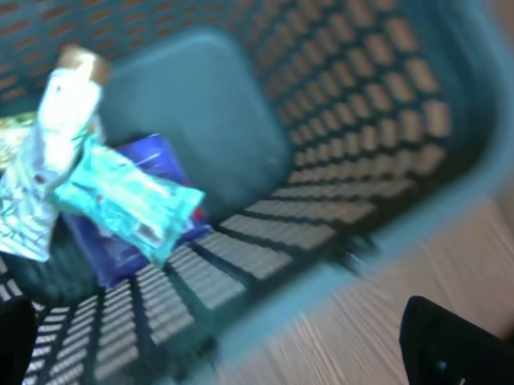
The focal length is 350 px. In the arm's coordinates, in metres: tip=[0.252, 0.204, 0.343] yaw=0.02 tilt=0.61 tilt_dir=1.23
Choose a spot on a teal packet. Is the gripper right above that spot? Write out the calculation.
Teal packet: pixel (131, 198)
Going straight down, the gripper lands at: (147, 255)
Error right in the picture ≈ -0.018 m
Error up in the picture ≈ 0.054 m
Picture right, in the arm's axes = (cos(yaw), sin(yaw)) = (cos(0.02), sin(0.02)) = (1.000, 0.020)
Picture up, in the arm's axes = (-sin(yaw), cos(yaw)) = (-0.020, 1.000)
Move = error right · picture right + error up · picture up = -0.018 · (1.000, 0.020) + 0.054 · (-0.020, 1.000) = (-0.019, 0.054) m
Target = tip + move = (0.252, 0.204) + (-0.019, 0.054) = (0.233, 0.258) m
Length of the move = √((-0.019)² + 0.054²) = 0.057 m
Lined up (within 0.02 m)? 0.057 ≥ 0.02, so no
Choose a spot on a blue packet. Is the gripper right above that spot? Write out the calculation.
Blue packet: pixel (140, 241)
Going straight down, the gripper lands at: (147, 255)
Error right in the picture ≈ -0.007 m
Error up in the picture ≈ 0.014 m
Picture right, in the arm's axes = (cos(yaw), sin(yaw)) = (cos(0.02), sin(0.02)) = (1.000, 0.020)
Picture up, in the arm's axes = (-sin(yaw), cos(yaw)) = (-0.020, 1.000)
Move = error right · picture right + error up · picture up = -0.007 · (1.000, 0.020) + 0.014 · (-0.020, 1.000) = (-0.007, 0.014) m
Target = tip + move = (0.252, 0.204) + (-0.007, 0.014) = (0.245, 0.218) m
Length of the move = √((-0.007)² + 0.014²) = 0.016 m
Lined up (within 0.02 m)? 0.016 < 0.02, so yes
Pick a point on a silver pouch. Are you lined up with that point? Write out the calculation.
Silver pouch: pixel (40, 160)
Going straight down, the gripper lands at: (147, 255)
Error right in the picture ≈ -0.102 m
Error up in the picture ≈ 0.087 m
Picture right, in the arm's axes = (cos(yaw), sin(yaw)) = (cos(0.02), sin(0.02)) = (1.000, 0.020)
Picture up, in the arm's axes = (-sin(yaw), cos(yaw)) = (-0.020, 1.000)
Move = error right · picture right + error up · picture up = -0.102 · (1.000, 0.020) + 0.087 · (-0.020, 1.000) = (-0.104, 0.085) m
Target = tip + move = (0.252, 0.204) + (-0.104, 0.085) = (0.148, 0.289) m
Length of the move = √((-0.104)² + 0.085²) = 0.134 m
Lined up (within 0.02 m)? 0.134 ≥ 0.02, so no
